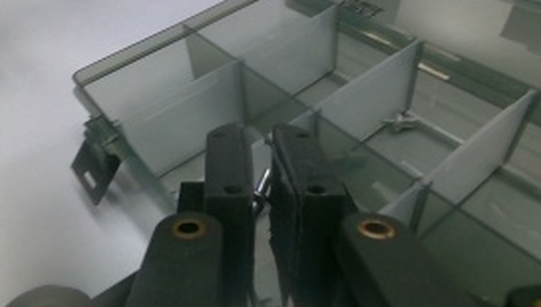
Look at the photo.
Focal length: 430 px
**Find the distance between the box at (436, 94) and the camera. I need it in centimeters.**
Depth: 20.4cm.

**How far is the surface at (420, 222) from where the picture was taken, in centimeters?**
The surface at (420, 222) sits about 15.1cm away.

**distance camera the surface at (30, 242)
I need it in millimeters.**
Somewhere near 181mm.

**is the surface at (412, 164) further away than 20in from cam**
No.

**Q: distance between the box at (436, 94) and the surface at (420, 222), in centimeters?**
7.7cm

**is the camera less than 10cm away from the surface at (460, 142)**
No.

